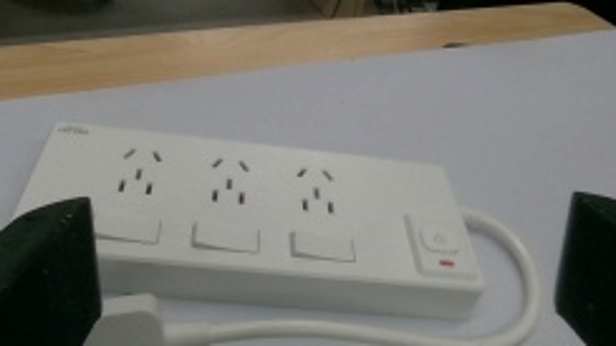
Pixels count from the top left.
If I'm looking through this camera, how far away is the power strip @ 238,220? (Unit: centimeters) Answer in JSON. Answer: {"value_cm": 25.4}
